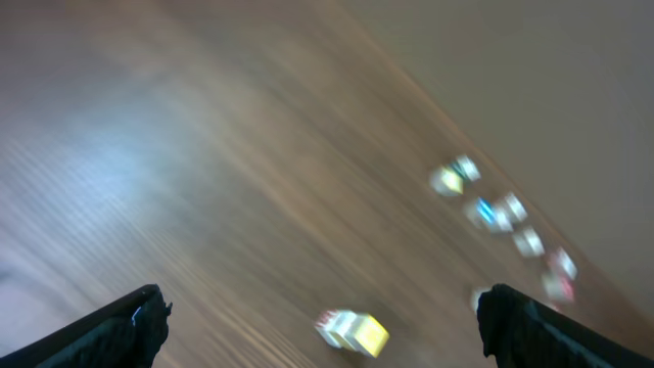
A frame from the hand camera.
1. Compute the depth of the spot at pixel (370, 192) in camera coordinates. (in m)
0.516 metres.
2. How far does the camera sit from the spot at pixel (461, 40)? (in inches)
Depth: 21.6 inches.
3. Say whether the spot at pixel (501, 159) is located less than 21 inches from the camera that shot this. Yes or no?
No
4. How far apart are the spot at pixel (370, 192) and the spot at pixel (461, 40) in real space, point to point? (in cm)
It comes to 29.8 centimetres.
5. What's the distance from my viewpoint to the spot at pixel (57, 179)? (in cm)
About 34.8 centimetres from the camera.
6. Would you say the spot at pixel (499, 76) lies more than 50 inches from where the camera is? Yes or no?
No
